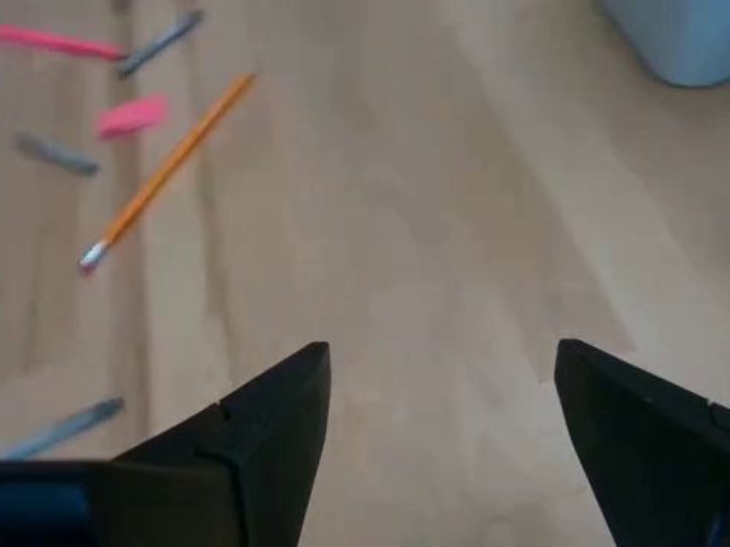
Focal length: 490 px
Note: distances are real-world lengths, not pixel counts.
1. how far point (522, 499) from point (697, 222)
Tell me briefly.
Straight-line distance, point (522, 499) to point (697, 222): 0.164 meters.
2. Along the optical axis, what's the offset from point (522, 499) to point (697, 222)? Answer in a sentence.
The distance from the camera to point (697, 222) minus the distance to point (522, 499) comes out to 0.039 meters.
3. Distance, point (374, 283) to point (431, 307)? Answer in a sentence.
Measured point to point, point (374, 283) and point (431, 307) are 0.034 meters apart.
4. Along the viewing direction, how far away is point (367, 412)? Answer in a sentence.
Point (367, 412) has a depth from the camera of 0.233 meters.
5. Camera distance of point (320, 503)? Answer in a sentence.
The camera is separated from point (320, 503) by 0.218 meters.
